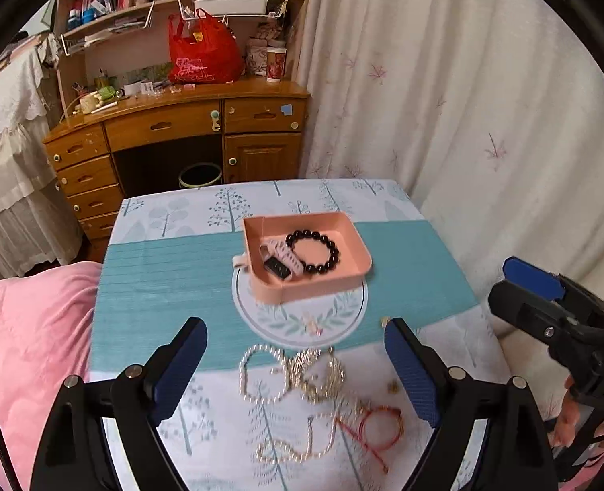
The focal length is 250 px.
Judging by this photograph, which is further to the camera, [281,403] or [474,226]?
[474,226]

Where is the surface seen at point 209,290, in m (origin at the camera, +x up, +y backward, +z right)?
(-0.064, -0.334, -0.133)

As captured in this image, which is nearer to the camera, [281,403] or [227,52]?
[281,403]

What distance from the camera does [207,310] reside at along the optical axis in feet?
1.031

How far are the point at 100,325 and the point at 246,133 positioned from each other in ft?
2.886

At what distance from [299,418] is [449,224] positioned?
46.3cm

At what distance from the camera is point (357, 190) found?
1.800 feet

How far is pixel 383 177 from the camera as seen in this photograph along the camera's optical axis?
2.284 feet

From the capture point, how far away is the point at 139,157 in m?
1.035

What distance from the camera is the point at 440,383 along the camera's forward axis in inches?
2.49

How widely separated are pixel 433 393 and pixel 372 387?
0.840ft

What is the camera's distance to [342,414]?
0.247 metres

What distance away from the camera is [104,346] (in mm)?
241

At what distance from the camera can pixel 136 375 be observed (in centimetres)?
6.1

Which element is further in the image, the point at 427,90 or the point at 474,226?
the point at 427,90

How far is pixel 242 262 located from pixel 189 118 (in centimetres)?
76.4

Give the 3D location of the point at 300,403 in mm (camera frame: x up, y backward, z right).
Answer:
(-188, -252, 0)
